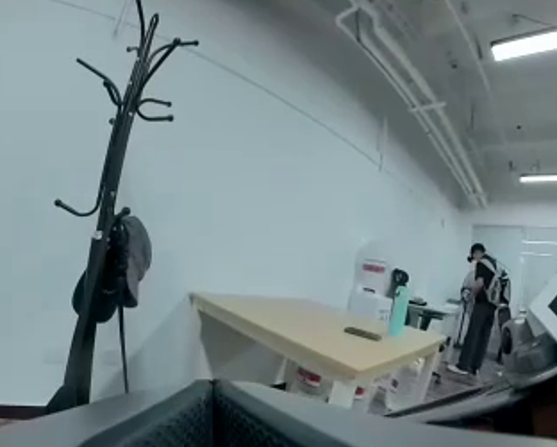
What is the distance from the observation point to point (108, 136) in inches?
46.35

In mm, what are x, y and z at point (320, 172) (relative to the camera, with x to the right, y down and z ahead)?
(356, -427, 2329)

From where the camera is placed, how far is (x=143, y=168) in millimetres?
1306

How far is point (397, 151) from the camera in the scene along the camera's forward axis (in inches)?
135.20

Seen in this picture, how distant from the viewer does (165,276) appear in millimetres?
1376

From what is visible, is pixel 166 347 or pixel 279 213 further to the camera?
pixel 279 213

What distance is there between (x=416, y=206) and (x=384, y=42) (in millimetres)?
2392

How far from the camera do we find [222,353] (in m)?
1.636

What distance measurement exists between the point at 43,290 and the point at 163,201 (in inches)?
30.40

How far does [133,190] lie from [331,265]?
69.51 inches

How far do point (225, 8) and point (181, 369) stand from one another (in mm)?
2498

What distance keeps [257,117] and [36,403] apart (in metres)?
2.210

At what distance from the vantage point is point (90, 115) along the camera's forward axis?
3.652 ft

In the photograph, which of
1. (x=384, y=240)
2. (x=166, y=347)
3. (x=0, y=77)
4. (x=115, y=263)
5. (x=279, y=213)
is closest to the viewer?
(x=115, y=263)

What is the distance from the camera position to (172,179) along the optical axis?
55.90 inches

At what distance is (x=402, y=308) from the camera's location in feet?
4.239

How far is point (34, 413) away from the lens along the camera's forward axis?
0.812 meters

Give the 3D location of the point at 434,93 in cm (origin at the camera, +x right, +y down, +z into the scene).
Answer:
(168.9, -136.2, 271.8)

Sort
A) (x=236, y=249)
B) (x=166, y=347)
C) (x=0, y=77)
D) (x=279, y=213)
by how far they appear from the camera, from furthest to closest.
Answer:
(x=279, y=213) → (x=236, y=249) → (x=166, y=347) → (x=0, y=77)

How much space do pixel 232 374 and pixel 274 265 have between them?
82.6 centimetres

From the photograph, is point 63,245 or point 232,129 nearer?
point 63,245

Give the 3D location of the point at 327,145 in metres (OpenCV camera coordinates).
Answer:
(0.439, -0.679, 2.416)

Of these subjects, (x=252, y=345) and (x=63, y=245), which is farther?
(x=252, y=345)
